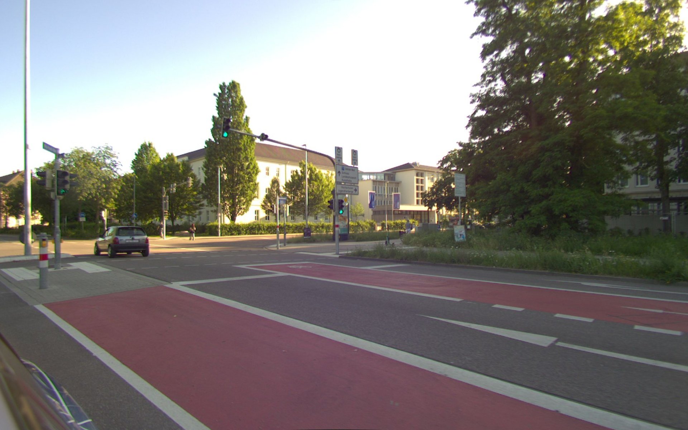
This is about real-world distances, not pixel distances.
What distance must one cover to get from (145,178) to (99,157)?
9042 millimetres

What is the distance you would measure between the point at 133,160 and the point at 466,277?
58.1 meters

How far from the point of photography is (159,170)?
49.8 metres

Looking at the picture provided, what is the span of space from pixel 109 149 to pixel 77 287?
40.2m

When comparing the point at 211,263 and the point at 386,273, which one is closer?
the point at 386,273

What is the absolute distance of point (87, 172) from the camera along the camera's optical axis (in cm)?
3901

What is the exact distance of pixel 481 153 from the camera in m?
25.4

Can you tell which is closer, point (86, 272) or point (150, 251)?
point (86, 272)

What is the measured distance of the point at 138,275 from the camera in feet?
32.9

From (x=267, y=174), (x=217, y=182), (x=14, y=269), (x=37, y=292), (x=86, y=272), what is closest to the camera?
(x=37, y=292)

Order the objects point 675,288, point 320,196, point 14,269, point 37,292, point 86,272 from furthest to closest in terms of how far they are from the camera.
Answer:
point 320,196, point 14,269, point 86,272, point 675,288, point 37,292

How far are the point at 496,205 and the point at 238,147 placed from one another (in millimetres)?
37579

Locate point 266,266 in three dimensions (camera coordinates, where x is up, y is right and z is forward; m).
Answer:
(-1.86, -2.61, 12.94)

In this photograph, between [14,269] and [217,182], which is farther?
[217,182]

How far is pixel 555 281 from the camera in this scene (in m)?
9.83

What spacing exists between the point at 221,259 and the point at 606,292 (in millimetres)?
13710

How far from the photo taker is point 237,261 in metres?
14.9

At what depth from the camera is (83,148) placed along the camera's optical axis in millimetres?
47090

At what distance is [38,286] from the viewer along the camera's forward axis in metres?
8.68

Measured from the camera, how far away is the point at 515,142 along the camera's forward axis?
19911 millimetres

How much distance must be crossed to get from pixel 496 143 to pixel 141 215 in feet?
168

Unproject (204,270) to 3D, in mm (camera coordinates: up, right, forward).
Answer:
(-1746, -4222, 11256)

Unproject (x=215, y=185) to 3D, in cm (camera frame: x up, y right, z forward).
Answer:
(378, -1719, 4969)
